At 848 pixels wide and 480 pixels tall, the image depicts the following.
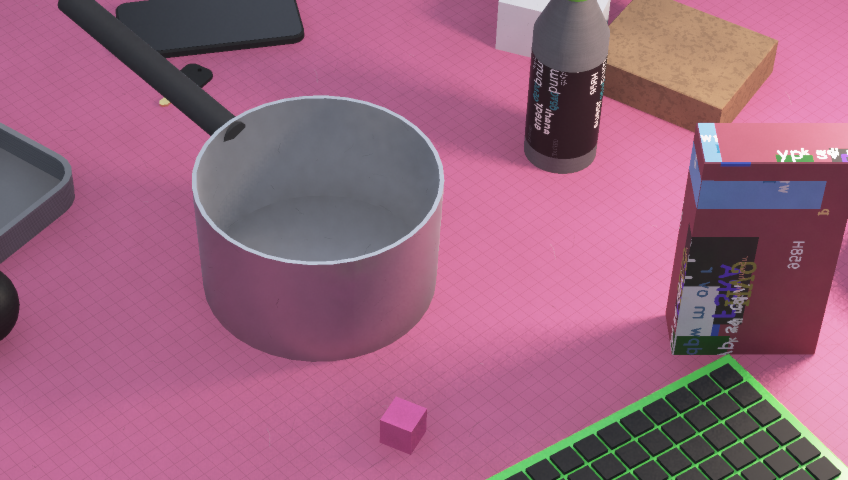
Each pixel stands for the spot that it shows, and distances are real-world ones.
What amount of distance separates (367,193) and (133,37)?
0.20 meters

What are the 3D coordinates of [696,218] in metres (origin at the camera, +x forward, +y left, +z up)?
(1.229, -0.174, 0.014)

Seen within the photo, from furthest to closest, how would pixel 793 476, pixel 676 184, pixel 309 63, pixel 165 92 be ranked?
pixel 309 63, pixel 676 184, pixel 165 92, pixel 793 476

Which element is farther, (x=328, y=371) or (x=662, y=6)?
(x=662, y=6)

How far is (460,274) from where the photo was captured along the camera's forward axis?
1.37m

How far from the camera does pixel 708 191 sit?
3.978 ft

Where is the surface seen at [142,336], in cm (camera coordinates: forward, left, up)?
(131.9, 19.3, -6.6)

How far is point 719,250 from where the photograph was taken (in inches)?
49.18

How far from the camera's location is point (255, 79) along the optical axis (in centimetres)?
152.0

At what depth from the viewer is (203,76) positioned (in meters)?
1.52

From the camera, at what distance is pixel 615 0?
1606mm

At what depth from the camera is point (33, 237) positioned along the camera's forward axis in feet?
4.54

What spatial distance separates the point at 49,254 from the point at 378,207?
9.41 inches

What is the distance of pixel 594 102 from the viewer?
1411mm

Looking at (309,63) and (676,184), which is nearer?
(676,184)

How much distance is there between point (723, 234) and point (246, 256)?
30.8cm

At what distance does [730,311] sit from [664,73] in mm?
264

